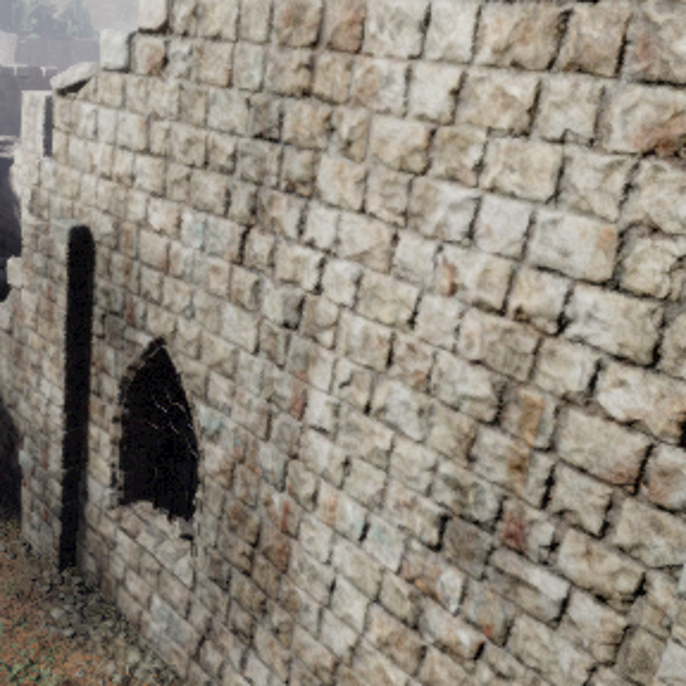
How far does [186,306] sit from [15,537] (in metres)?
6.63

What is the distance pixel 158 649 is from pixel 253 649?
231 centimetres

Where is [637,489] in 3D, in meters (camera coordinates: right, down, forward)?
(2.04, 1.04, 6.14)

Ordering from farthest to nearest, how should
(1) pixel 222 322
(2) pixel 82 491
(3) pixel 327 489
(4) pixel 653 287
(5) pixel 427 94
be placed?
1. (2) pixel 82 491
2. (1) pixel 222 322
3. (3) pixel 327 489
4. (5) pixel 427 94
5. (4) pixel 653 287

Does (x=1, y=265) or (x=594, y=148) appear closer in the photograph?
(x=594, y=148)

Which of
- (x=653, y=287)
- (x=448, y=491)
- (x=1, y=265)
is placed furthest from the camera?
(x=1, y=265)

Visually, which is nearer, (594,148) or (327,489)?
(594,148)

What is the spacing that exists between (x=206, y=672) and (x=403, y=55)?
27.1 ft

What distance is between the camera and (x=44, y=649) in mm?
10698

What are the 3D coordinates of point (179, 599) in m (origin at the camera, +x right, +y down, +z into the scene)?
(-2.33, 3.55, 10.58)

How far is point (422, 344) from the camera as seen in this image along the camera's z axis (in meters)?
7.11

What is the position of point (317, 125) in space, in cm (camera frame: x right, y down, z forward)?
(-28, -212, 734)

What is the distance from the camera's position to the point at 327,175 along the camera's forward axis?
7.40 metres

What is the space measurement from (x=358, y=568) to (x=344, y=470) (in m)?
1.03

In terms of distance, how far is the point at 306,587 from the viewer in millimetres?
8765

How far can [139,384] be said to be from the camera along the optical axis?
10604 millimetres

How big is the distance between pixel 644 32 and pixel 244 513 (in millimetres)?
6473

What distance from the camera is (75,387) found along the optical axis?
1117 cm

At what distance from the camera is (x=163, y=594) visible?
10829mm

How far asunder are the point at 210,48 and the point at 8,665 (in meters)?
8.71

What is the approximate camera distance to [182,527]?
10612mm

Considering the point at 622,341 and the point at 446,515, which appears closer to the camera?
the point at 622,341

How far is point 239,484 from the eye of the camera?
364 inches
